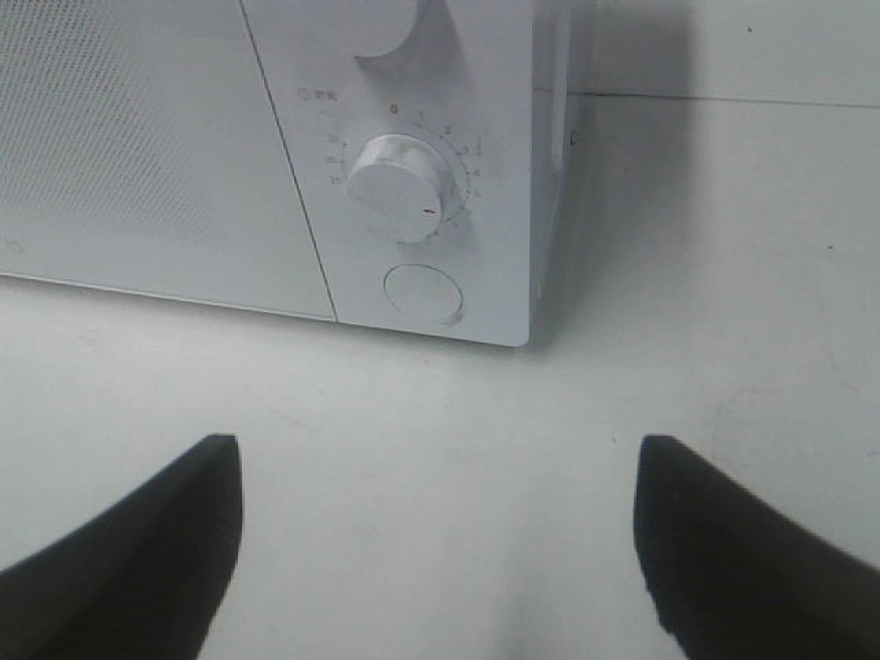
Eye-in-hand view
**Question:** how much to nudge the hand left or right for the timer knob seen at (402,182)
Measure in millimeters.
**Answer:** Probably 10 millimeters to the left.

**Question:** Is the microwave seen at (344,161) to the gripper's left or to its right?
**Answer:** I'm going with left.

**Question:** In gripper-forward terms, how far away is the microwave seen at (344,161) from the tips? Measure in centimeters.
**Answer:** The microwave seen at (344,161) is 16.0 centimeters ahead.

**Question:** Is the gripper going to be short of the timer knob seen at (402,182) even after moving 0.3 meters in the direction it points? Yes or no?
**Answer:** no

